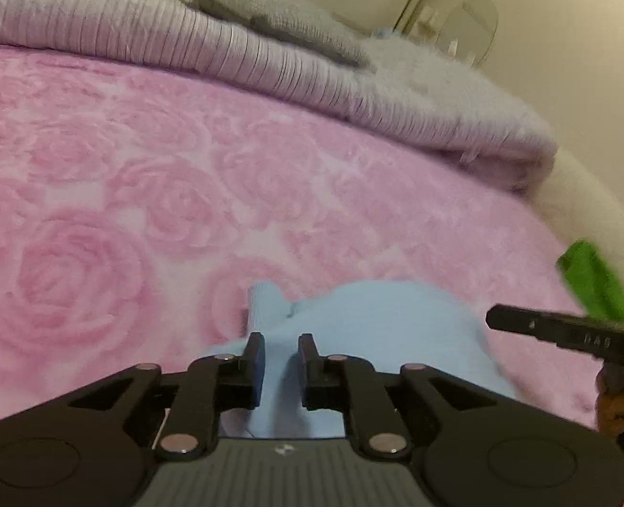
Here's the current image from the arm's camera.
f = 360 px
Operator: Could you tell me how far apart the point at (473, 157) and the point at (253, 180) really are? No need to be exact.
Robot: 754 mm
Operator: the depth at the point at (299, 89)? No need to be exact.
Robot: 593 mm
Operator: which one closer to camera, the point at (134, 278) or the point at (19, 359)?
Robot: the point at (19, 359)
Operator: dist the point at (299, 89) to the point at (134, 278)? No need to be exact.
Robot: 512 mm
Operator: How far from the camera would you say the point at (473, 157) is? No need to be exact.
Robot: 879 mm
